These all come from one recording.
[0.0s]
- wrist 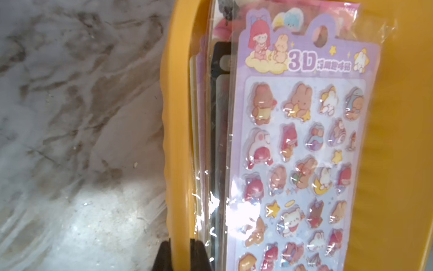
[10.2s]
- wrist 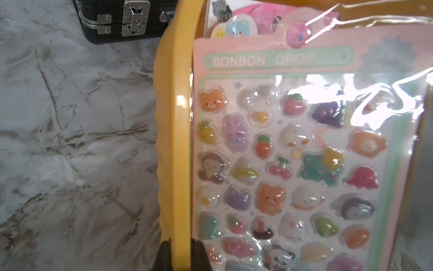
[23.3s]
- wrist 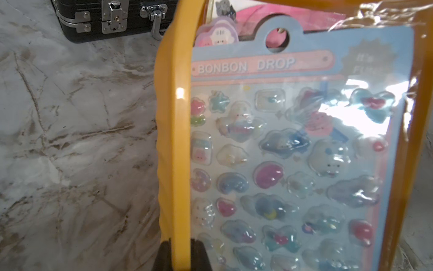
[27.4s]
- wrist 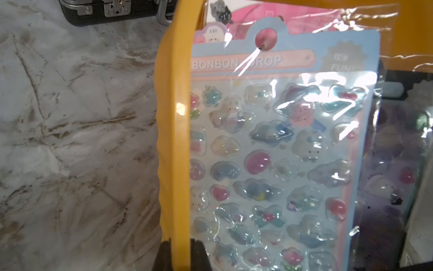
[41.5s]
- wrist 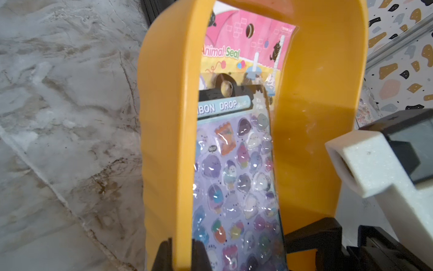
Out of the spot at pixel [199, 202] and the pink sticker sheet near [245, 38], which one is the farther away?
the pink sticker sheet near [245, 38]

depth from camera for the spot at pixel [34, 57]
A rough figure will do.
~186 mm

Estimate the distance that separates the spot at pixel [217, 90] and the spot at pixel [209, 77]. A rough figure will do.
~9 mm

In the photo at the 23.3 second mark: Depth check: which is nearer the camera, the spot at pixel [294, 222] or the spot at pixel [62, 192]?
the spot at pixel [294, 222]

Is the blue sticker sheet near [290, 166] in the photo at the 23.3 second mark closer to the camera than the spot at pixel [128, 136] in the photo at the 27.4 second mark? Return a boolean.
true

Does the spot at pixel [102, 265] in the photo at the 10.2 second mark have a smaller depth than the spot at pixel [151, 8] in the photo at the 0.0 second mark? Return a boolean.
false

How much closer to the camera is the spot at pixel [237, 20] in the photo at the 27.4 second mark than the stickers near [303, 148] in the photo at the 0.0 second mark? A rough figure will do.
34 mm

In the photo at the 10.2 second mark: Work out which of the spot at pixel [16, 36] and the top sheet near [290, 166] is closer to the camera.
the top sheet near [290, 166]

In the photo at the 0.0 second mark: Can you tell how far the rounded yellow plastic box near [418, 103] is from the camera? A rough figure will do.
~141 mm

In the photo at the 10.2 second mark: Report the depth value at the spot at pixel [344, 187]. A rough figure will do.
~116 mm

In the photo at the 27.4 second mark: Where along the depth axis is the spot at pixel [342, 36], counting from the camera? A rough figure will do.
~100 mm

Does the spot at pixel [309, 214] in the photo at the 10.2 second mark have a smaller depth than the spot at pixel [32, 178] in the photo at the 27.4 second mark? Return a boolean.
true

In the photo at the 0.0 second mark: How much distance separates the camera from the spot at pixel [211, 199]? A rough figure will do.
~107 mm

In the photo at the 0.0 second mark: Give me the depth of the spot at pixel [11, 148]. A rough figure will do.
~91 mm

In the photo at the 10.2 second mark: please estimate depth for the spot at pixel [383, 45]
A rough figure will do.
~95 mm

